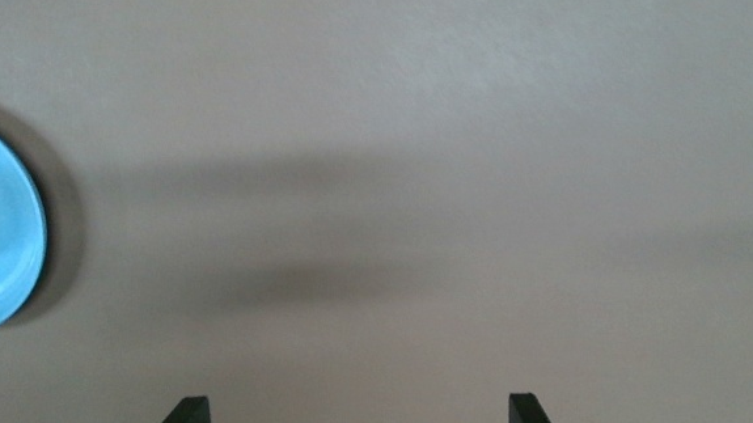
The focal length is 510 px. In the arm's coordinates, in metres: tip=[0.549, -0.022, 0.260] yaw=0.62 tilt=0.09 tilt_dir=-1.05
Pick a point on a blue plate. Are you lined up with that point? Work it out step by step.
Blue plate: at (8, 215)
Spot straight below the gripper: (381, 224)
Offset right in the image ≈ -0.306 m
Offset up in the image ≈ 0.012 m
Image right, in the arm's axes = (cos(yaw), sin(yaw)) = (cos(0.62), sin(0.62)) = (0.814, 0.581)
Image up, in the arm's axes = (-sin(yaw), cos(yaw)) = (-0.581, 0.814)
Move = offset right · image right + offset up · image up = -0.306 · (0.814, 0.581) + 0.012 · (-0.581, 0.814) = (-0.256, -0.168) m
New position = tip + move = (0.549, -0.022) + (-0.256, -0.168) = (0.293, -0.190) m
Distance to move = √((-0.256)² + (-0.168)²) = 0.306 m
Lined up (within 0.02 m)? 0.306 ≥ 0.02, so no
